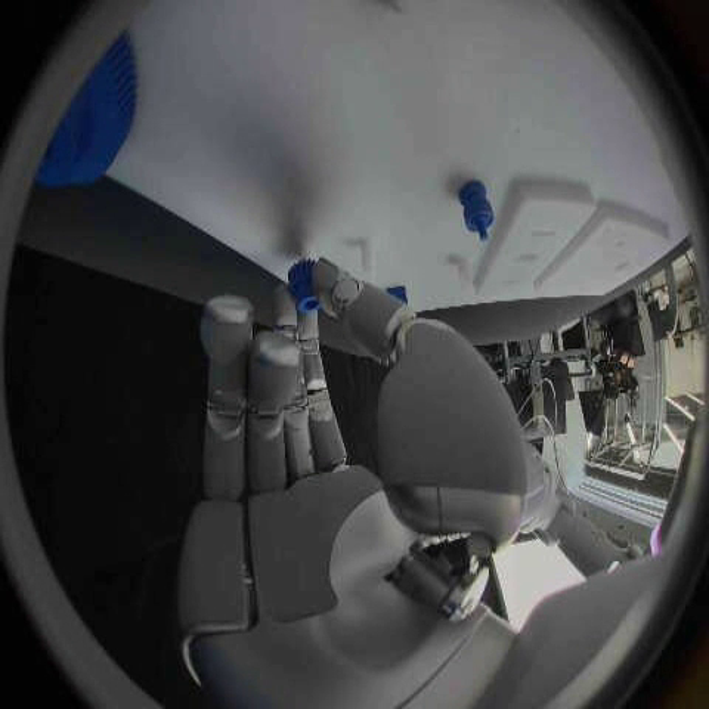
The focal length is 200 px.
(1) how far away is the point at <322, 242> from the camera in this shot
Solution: 0.116 metres
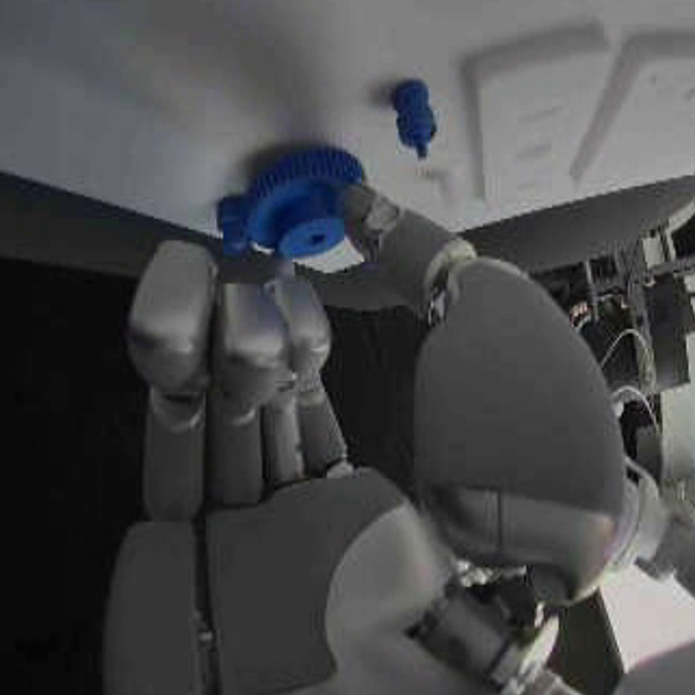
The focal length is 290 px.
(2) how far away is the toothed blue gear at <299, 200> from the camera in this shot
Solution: 0.118 metres
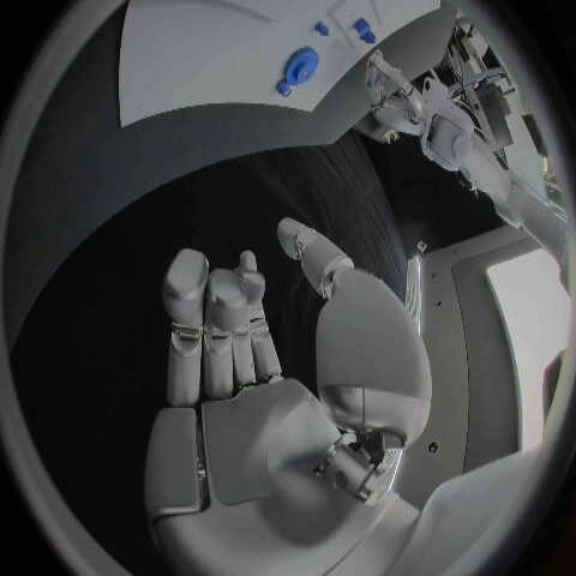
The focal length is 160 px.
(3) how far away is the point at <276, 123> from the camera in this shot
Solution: 0.295 metres
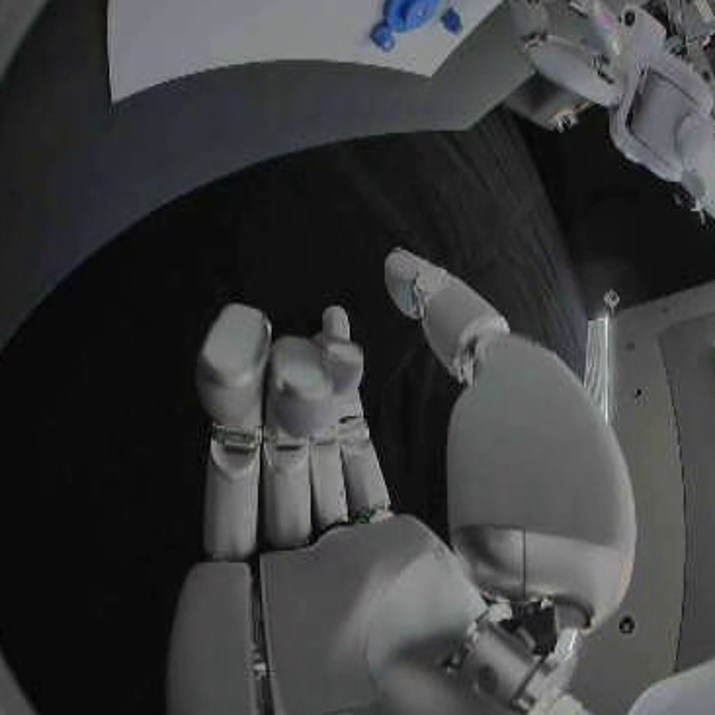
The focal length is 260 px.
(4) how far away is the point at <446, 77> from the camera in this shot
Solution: 0.333 metres
